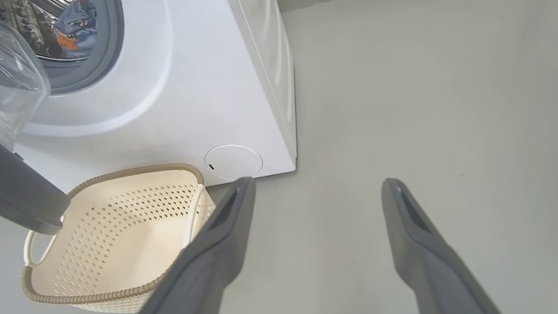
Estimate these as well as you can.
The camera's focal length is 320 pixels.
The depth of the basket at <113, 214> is 0.683 m.
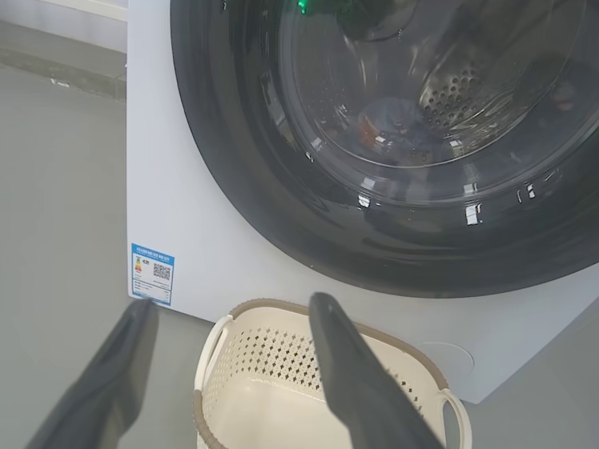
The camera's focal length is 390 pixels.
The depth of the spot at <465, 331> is 0.557 m.
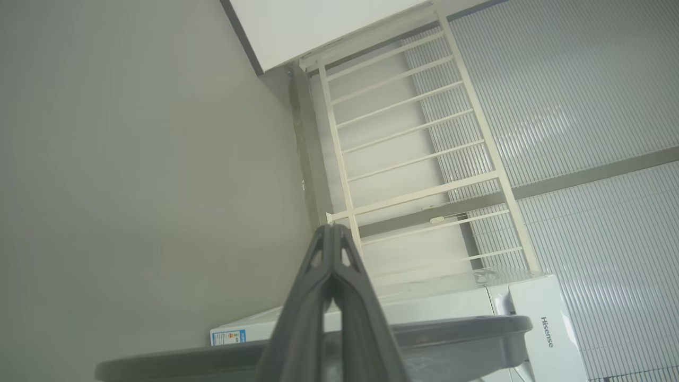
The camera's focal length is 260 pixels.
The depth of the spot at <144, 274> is 0.592 m.
